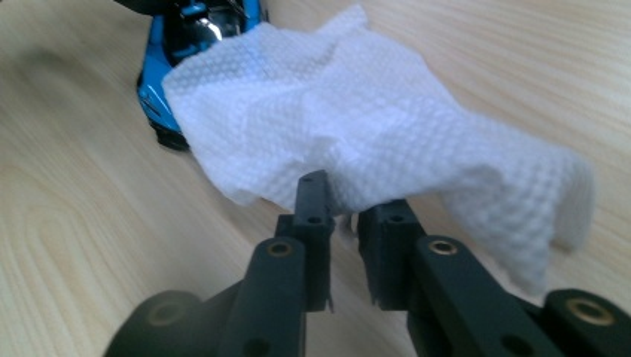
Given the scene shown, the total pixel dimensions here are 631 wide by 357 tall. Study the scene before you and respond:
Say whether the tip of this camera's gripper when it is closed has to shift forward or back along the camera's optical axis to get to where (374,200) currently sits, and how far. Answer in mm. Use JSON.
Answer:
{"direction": "back", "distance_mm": 27}

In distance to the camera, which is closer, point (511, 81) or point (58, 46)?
point (511, 81)

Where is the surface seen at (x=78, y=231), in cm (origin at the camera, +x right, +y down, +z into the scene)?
(-10.9, 2.4, 14.8)

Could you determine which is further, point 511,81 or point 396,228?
point 511,81

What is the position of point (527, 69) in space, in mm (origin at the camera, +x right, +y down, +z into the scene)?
(103, -53, 154)

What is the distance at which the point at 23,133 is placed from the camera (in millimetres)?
184

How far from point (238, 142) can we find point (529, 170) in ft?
0.30

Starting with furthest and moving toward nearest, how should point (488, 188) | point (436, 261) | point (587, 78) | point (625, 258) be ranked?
point (587, 78), point (625, 258), point (488, 188), point (436, 261)

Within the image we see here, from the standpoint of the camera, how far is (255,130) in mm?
115

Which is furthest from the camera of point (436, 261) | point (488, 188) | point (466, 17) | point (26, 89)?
point (26, 89)

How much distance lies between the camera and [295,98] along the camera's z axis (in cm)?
11.2

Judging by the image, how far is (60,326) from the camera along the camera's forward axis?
129mm

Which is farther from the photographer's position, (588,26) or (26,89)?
(26,89)

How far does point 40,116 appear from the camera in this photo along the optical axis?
189mm

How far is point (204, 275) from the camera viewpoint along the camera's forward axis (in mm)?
130

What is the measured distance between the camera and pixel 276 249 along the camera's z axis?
66 millimetres

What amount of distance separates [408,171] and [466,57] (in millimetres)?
111

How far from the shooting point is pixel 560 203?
0.290 ft

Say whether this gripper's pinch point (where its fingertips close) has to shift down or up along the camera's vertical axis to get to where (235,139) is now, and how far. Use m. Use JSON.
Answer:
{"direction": "up", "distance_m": 0.023}

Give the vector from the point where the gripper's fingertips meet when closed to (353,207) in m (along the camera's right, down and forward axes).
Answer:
(0.002, 0.000, -0.022)

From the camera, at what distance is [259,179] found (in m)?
0.10

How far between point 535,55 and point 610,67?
3.1 cm

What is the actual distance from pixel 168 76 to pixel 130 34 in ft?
0.36

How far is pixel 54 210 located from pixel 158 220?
0.06 m

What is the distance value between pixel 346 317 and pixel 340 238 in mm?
28

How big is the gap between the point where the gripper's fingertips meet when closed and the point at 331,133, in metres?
0.03

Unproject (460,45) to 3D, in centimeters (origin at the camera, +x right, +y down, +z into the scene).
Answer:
(7.6, -7.0, 16.7)
